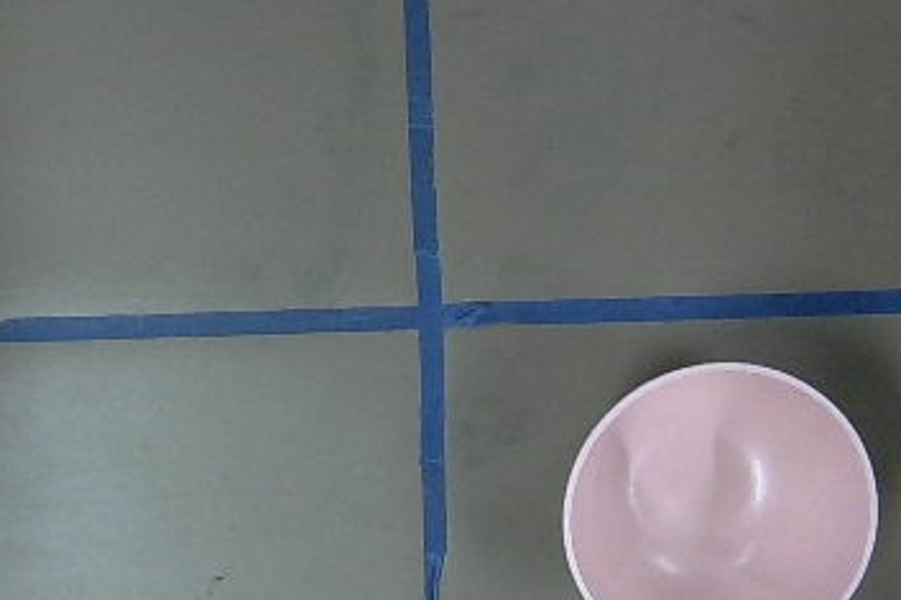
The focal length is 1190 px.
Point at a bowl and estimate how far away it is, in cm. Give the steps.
Location: (723, 499)
Edges: (565, 515), (876, 515)
Size in the image = 876 - 565 = 311 px
Actual size ≈ 11.7 cm
Distance from the camera = focal length · actual size / size in the image = 1190 · 11.7 / 311 = 44.8 cm
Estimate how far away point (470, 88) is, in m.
0.468
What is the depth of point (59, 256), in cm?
47.6
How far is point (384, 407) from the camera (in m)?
0.491
